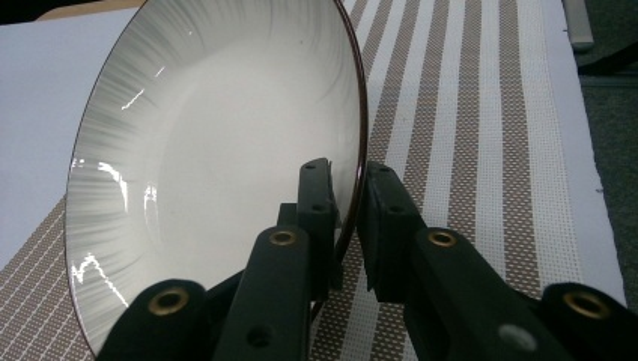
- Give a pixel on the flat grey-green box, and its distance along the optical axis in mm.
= not in the image
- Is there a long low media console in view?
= no
- From where this photo was taken, how far away is the brown-and-white striped placemat at 483,151? [mm]
= 161
